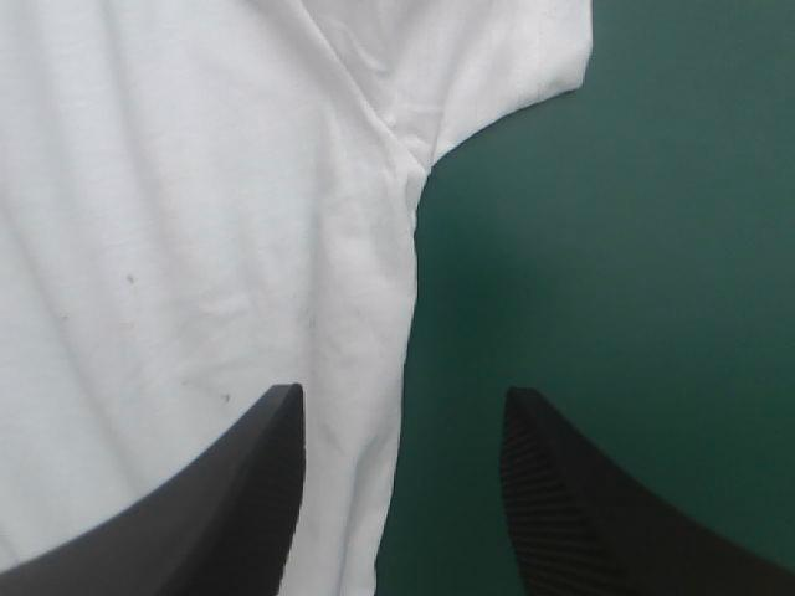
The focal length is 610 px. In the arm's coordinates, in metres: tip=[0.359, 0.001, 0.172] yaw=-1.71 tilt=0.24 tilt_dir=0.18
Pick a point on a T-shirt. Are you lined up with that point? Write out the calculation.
T-shirt: at (188, 186)
Spot straight below the gripper: (420, 326)
Offset right in the picture ≈ -0.080 m
Offset up in the picture ≈ 0.047 m
Picture right, in the arm's axes = (cos(yaw), sin(yaw)) = (cos(-1.71), sin(-1.71)) = (-0.139, -0.990)
Picture up, in the arm's axes = (-sin(yaw), cos(yaw)) = (0.990, -0.139)
Move = offset right × picture right + offset up × picture up = -0.080 × (-0.139, -0.990) + 0.047 × (0.990, -0.139) = (0.058, 0.073) m
Target = tip + move = (0.359, 0.001) + (0.058, 0.073) = (0.417, 0.074) m
Length of the move = √(0.058² + 0.073²) = 0.093 m
Lined up (within 0.02 m)? 0.093 ≥ 0.02, so no
